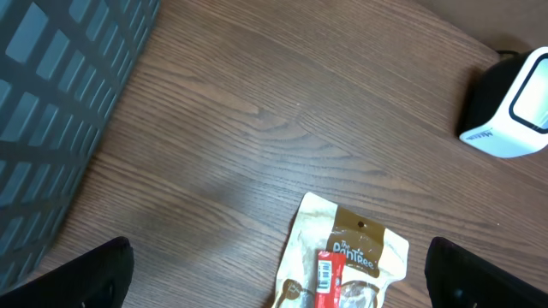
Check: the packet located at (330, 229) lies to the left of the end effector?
nope
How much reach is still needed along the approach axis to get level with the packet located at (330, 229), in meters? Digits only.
0.182
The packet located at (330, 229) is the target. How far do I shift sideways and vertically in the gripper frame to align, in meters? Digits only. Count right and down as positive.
(0.064, 0.149)
